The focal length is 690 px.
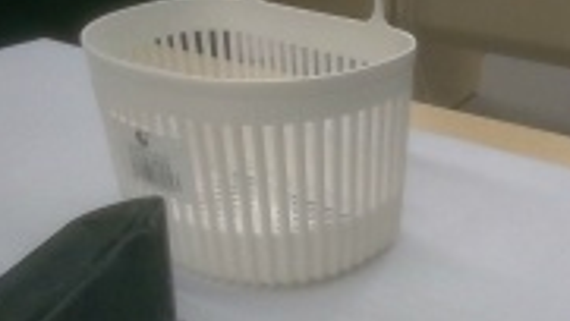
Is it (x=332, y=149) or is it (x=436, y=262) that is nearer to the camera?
(x=332, y=149)

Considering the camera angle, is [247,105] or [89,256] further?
[247,105]

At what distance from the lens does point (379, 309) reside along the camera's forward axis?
0.976 feet

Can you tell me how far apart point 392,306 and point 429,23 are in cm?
156.3

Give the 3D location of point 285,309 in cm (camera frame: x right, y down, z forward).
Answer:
(0.1, 6.6, 30.2)

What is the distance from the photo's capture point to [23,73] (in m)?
0.608

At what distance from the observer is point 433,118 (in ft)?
1.735

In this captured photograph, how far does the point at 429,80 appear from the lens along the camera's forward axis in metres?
2.061

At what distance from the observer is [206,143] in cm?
28.2

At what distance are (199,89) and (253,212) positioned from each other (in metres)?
0.057

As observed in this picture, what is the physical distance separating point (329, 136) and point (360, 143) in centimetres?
1.7

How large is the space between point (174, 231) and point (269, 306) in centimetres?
5.4

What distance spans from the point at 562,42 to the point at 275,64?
1418 millimetres

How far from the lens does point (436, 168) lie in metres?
0.418

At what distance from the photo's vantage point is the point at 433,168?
0.418 metres

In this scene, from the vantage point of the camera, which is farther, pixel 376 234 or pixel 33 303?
pixel 376 234

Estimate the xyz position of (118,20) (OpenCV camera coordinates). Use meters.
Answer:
(-0.082, -0.070, 0.365)

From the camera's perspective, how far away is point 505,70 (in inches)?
86.27

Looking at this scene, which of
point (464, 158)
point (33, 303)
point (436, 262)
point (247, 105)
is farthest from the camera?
point (464, 158)

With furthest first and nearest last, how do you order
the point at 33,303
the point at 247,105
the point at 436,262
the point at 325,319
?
the point at 436,262
the point at 325,319
the point at 247,105
the point at 33,303

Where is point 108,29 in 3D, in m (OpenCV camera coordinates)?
(-0.085, -0.064, 0.358)

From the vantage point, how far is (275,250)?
0.301 m

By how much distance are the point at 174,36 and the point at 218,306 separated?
16.0 cm
